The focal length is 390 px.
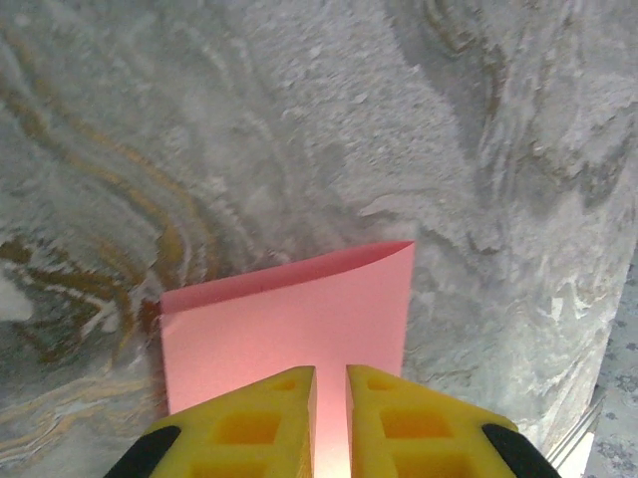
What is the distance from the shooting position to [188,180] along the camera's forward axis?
3.89 inches

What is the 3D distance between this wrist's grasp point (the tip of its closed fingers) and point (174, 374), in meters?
0.04

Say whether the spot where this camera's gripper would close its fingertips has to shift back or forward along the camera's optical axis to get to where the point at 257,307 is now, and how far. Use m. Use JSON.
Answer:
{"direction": "forward", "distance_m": 0.027}

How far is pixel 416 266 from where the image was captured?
17.3cm

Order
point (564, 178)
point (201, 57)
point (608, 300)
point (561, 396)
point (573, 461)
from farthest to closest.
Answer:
point (573, 461)
point (608, 300)
point (561, 396)
point (564, 178)
point (201, 57)

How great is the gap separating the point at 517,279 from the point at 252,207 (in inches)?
8.07

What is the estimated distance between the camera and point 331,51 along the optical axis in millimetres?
117

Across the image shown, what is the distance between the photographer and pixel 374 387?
78mm

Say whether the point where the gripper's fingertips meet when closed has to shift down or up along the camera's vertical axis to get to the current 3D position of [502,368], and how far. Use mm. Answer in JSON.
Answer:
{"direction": "down", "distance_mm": 57}

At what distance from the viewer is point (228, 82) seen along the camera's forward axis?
0.10m

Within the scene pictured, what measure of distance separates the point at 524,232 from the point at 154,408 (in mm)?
223

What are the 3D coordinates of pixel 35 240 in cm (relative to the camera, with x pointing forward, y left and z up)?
(8.1, 6.0, 0.0)

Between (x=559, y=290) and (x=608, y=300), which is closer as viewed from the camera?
(x=559, y=290)

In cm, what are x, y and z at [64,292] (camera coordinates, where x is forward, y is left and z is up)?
(8.7, 5.8, -1.2)

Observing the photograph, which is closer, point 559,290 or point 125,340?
point 125,340

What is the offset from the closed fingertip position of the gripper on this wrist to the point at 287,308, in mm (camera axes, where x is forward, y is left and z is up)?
(35, 13, 13)

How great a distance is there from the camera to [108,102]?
0.273ft

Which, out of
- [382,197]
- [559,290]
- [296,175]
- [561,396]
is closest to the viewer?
[296,175]

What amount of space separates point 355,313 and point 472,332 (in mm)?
109

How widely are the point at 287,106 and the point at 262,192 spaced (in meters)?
0.03

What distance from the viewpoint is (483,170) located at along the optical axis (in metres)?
0.19

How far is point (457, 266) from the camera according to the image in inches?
7.74

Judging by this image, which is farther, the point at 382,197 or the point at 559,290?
the point at 559,290

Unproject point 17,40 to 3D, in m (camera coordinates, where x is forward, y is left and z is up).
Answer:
(0.072, 0.057, 0.037)

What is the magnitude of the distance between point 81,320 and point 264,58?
0.08 metres

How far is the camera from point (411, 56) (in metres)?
0.14

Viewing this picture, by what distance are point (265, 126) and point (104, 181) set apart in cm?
4.4
